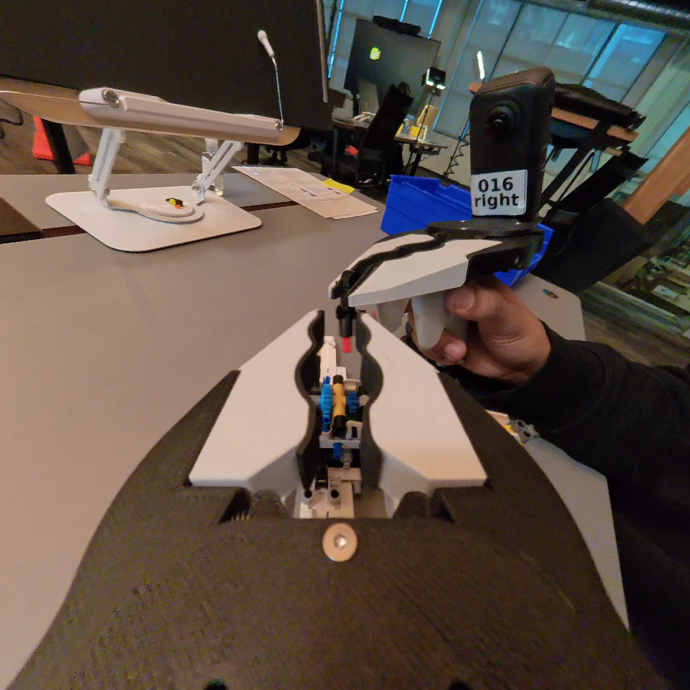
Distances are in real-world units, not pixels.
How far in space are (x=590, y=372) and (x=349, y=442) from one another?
22.1 cm

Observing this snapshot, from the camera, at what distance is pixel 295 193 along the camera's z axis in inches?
25.33

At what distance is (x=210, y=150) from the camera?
1.560 ft

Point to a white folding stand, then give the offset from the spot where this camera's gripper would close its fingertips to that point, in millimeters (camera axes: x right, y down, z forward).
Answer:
(149,209), offset (-263, -168, 236)

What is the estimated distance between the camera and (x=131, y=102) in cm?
24.1

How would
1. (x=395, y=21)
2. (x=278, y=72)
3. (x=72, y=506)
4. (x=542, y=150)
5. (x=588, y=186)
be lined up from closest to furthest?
(x=72, y=506), (x=542, y=150), (x=278, y=72), (x=588, y=186), (x=395, y=21)

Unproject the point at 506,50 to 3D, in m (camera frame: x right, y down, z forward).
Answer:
(2.767, -5.056, 4.970)

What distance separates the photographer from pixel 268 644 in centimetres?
4.0

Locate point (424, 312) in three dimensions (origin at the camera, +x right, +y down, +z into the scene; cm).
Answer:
(4.5, -1.8, 16.2)

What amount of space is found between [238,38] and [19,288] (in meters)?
0.337

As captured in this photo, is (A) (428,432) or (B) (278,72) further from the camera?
(B) (278,72)

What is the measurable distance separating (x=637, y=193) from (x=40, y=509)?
3.209 m

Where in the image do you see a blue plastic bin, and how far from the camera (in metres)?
(422, 205), 0.535 metres

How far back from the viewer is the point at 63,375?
0.202 m

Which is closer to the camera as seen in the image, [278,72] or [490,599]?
[490,599]

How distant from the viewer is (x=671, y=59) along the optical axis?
13.385ft

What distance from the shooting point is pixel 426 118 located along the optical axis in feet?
11.982

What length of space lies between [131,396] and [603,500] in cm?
38.7

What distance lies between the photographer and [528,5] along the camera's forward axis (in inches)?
184.49
